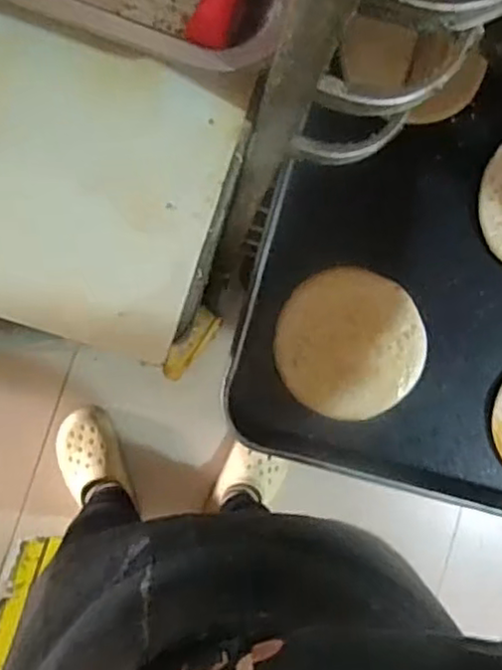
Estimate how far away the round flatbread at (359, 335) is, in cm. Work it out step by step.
Endpoints: (350, 267), (350, 422)
Actual size ≈ 12.4 cm
Size in pixels = 422 - 267 = 155 px
Focal length ≈ 650 px
Distance from the camera = focal length × actual size / size in pixels = 650 × 12.4 / 155 = 52.0 cm
